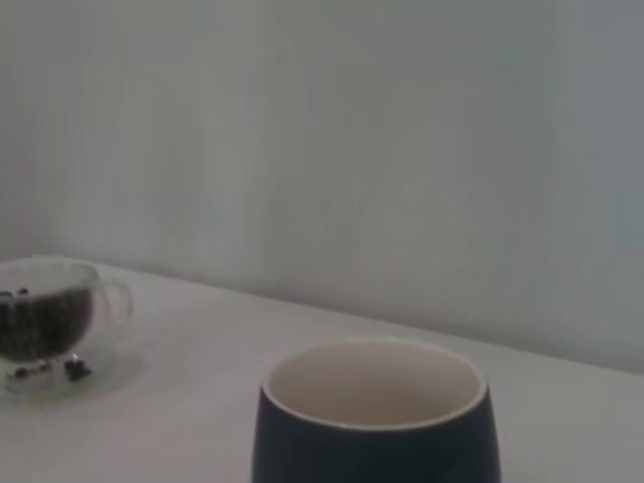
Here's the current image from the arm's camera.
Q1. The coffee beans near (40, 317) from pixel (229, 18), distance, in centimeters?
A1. 31.7 cm.

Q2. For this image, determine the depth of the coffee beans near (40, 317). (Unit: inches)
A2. 14.8 in.

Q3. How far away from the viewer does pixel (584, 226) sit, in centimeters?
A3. 45.2 cm.

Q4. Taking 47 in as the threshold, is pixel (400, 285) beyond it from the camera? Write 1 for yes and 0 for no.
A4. 0

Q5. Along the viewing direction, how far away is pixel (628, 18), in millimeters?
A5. 412 mm.

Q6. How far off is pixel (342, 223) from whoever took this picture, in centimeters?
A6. 55.8 cm.

